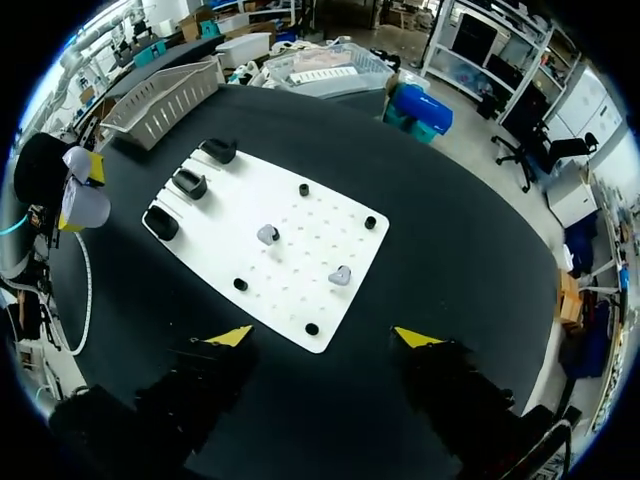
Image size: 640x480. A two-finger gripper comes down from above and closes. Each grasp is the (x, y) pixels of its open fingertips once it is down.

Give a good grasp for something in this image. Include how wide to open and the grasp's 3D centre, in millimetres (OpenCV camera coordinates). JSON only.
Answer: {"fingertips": [[181, 204], [207, 173]], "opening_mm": 54, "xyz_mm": [-166, -80, 224]}

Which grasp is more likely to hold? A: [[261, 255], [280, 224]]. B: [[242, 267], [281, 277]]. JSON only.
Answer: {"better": "A", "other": "misses"}

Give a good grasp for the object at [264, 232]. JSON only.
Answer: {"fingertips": [[253, 238], [287, 242]]}

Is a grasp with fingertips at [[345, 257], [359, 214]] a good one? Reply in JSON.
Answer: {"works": false, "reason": "misses"}

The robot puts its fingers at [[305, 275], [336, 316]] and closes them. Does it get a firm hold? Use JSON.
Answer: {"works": false, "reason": "slips"}

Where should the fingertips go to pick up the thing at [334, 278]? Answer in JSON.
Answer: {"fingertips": [[328, 265], [350, 297]]}

